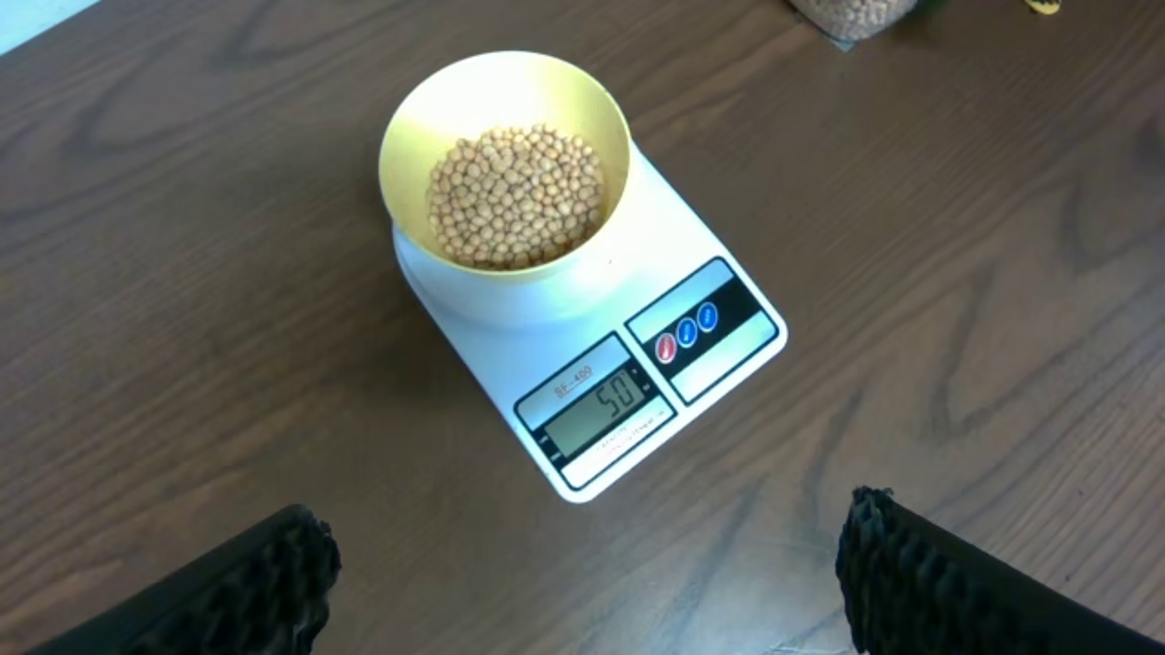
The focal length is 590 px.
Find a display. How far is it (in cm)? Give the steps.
Pixel: (612, 399)
Edges: (555, 442), (634, 384)
Apparent size = √((634 − 555)² + (442 − 384)²) = 98 px
Actual size ≈ 5.1 cm
Depth = focal length × actual size / apparent size = 590 × 5.1 / 98 = 30.7 cm
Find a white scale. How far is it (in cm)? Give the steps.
Pixel: (605, 348)
Edges: (478, 376), (691, 211)
Apparent size = √((691 − 478)² + (376 − 211)²) = 269 px
Actual size ≈ 15.0 cm
Depth = focal length × actual size / apparent size = 590 × 15.0 / 269 = 32.9 cm
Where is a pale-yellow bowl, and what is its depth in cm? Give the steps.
Pixel: (503, 90)
Edges: (381, 153), (626, 177)
Apparent size = √((626 − 381)² + (177 − 153)²) = 246 px
Actual size ≈ 11.7 cm
Depth = focal length × actual size / apparent size = 590 × 11.7 / 246 = 28.1 cm
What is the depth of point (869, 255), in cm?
35.0
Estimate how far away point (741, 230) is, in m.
0.356
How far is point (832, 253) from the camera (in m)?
0.351
